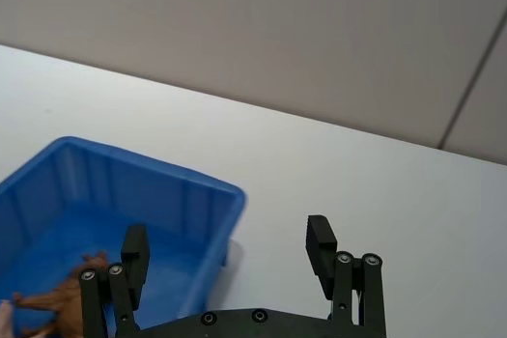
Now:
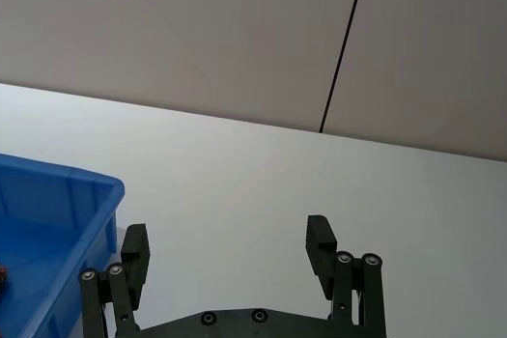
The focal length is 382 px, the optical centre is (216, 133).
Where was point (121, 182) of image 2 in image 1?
[242, 191]
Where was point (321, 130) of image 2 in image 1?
[440, 147]
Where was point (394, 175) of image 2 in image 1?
out of view
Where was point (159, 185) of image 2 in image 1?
[267, 194]
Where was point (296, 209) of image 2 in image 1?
[424, 238]
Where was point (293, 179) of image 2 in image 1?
[416, 202]
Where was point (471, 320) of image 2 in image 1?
out of view
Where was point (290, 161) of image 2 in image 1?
[411, 181]
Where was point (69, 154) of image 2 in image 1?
[171, 148]
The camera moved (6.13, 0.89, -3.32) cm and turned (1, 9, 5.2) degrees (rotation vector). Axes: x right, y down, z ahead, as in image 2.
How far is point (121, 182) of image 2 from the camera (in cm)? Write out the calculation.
Same point in image 1: (242, 191)
Lens distortion: small
Corrected for the turn = (242, 191) rotated by (-1, -9, -5.2) degrees = (187, 198)
Disparity in x = 187 - 121 = 66 px
Pixels from centre = 187 - 216 = -29 px
Depth = (focal length * move right - pixels from centre * move ahead) / disparity = (382 * 6.13 - (-29) * (-3.32)) / 66 = (2341.66 - 96.28) / 66 = 2245.38 / 66 = 34.0 cm
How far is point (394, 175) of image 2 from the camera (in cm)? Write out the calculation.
Same point in image 1: out of view, so can't triangulate
Estimated depth ≈ 49.3 cm
